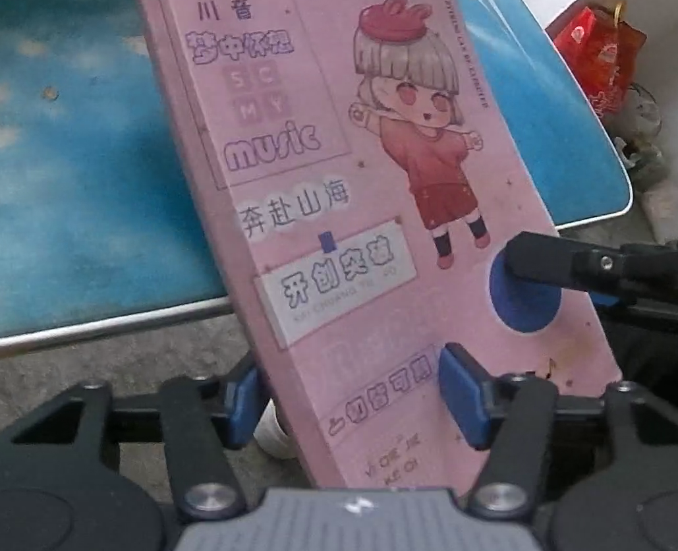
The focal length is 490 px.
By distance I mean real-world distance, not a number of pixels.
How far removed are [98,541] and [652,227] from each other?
1.75 m

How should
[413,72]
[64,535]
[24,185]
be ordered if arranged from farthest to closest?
[413,72] → [24,185] → [64,535]

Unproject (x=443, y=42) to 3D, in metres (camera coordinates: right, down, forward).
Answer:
(0.044, -0.097, 0.186)

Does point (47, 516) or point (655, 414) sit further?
point (655, 414)

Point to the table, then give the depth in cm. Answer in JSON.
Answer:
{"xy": [24, 198], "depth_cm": 11.8}

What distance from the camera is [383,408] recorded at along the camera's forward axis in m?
0.14

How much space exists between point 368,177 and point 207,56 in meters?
0.07

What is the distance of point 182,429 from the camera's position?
8.1cm

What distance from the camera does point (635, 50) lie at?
3.385 feet

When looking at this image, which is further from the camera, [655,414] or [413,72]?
[413,72]

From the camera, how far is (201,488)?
0.213 ft

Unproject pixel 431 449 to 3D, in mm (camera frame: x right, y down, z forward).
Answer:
(27, 53, 140)

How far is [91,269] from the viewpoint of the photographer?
0.404 ft

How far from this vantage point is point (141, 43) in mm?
155

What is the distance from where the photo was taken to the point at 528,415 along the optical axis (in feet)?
0.27

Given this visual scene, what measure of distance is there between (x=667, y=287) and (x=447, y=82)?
0.385ft

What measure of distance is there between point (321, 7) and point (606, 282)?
14.1 cm

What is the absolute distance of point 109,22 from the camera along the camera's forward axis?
0.15m

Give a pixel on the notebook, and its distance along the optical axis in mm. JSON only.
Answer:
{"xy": [353, 198], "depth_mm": 152}
